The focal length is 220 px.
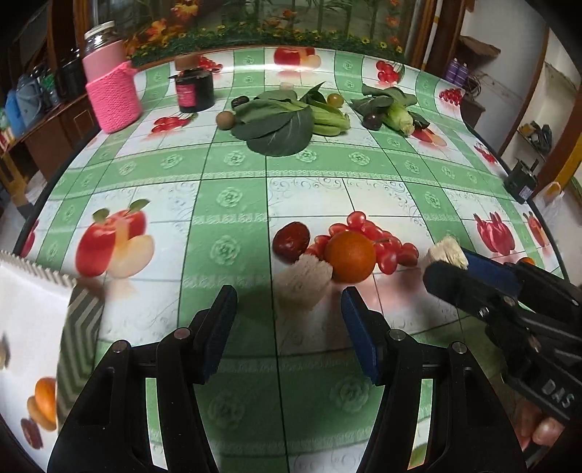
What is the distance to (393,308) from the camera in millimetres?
131

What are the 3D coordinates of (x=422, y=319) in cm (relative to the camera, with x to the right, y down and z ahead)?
(9.2, 5.6, 12.7)

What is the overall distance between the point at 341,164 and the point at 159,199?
0.17 metres

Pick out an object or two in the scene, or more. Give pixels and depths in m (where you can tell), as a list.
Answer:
- dark jar (194, 91): 0.243 m
- orange (350, 257): 0.120 m
- white box (32, 306)
- pink-sleeved bottle (112, 95)
- dark red fruit (291, 237): 0.138 m
- table (232, 204): 0.171 m

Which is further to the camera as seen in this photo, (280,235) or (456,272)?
(280,235)

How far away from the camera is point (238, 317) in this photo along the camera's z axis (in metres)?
0.12

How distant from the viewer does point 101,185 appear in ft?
0.59

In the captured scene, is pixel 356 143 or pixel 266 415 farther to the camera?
pixel 356 143

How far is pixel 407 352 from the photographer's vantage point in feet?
0.21

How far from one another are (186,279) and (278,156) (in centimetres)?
14.1

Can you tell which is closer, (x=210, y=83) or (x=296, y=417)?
(x=296, y=417)

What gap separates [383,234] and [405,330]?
7.5 cm

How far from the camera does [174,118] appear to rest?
10.31 inches

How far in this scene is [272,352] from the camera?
0.372 feet

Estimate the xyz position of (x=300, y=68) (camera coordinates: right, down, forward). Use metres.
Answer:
(0.024, -0.327, 0.345)

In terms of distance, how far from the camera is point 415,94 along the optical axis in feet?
1.21

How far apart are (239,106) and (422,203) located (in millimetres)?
221

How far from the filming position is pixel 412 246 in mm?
160
